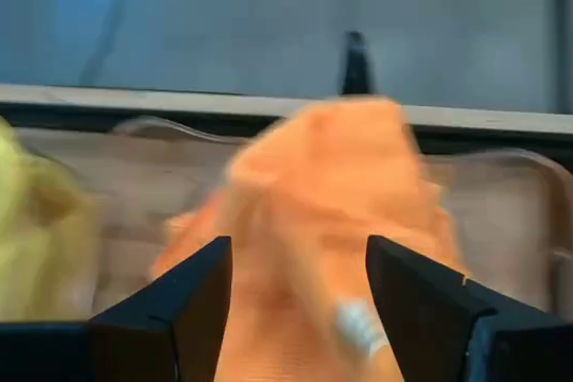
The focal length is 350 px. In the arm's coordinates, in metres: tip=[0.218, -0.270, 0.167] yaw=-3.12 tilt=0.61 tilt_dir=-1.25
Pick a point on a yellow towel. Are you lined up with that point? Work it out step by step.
Yellow towel: pixel (12, 232)
Where the gripper would land if lowered straight down: (323, 259)
Offset right in the picture ≈ -0.203 m
Offset up in the picture ≈ 0.015 m
Picture right, in the arm's axes = (cos(yaw), sin(yaw)) = (cos(-3.12), sin(-3.12)) = (-1.000, -0.022)
Picture up, in the arm's axes = (-sin(yaw), cos(yaw)) = (0.022, -1.000)
Move = offset right × picture right + offset up × picture up = -0.203 × (-1.000, -0.022) + 0.015 × (0.022, -1.000) = (0.203, -0.011) m
New position = tip + move = (0.218, -0.270) + (0.203, -0.011) = (0.421, -0.281) m
Distance to move = √(0.203² + (-0.011)²) = 0.203 m
Lined up (within 0.02 m)? 0.203 ≥ 0.02, so no
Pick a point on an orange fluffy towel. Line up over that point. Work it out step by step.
Orange fluffy towel: pixel (327, 186)
Where the gripper would land if lowered straight down: (323, 259)
Offset right in the picture ≈ 0.003 m
Offset up in the picture ≈ 0.045 m
Picture right, in the arm's axes = (cos(yaw), sin(yaw)) = (cos(-3.12), sin(-3.12)) = (-1.000, -0.022)
Picture up, in the arm's axes = (-sin(yaw), cos(yaw)) = (0.022, -1.000)
Move = offset right × picture right + offset up × picture up = 0.003 × (-1.000, -0.022) + 0.045 × (0.022, -1.000) = (-0.002, -0.045) m
New position = tip + move = (0.218, -0.270) + (-0.002, -0.045) = (0.216, -0.315) m
Distance to move = √((-0.002)² + (-0.045)²) = 0.045 m
Lined up before the move (within 0.02 m)? 0.045 ≥ 0.02, so no
